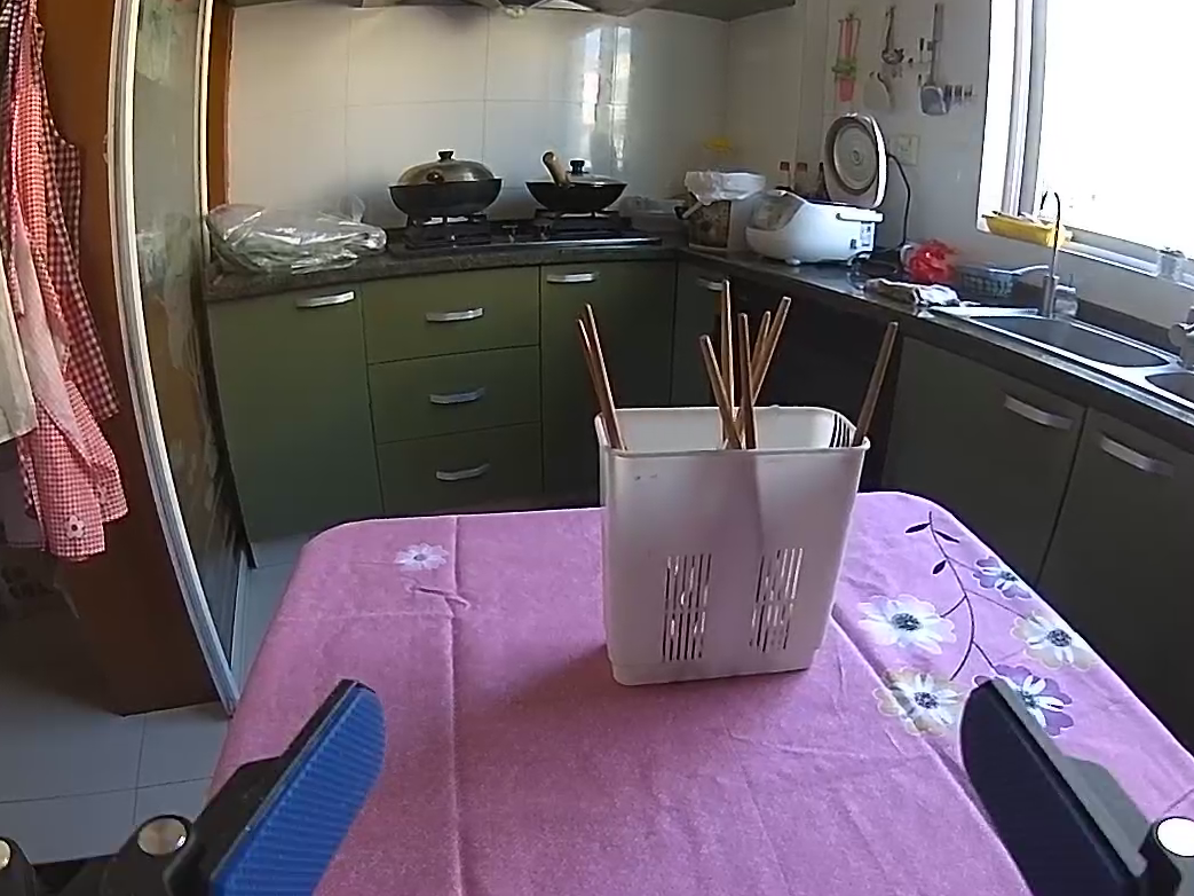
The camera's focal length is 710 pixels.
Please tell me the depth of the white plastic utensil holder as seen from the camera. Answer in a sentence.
In camera coordinates, the white plastic utensil holder has a depth of 380 millimeters.

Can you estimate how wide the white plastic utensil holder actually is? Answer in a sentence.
From the image, the width of the white plastic utensil holder is estimated at 135 millimeters.

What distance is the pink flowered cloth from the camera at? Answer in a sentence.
The pink flowered cloth appears at a camera distance of 302 millimeters.

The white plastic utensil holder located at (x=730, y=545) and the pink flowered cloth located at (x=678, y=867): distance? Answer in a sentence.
In the real scene, the white plastic utensil holder and the pink flowered cloth are separated by 171 millimeters, point to point.

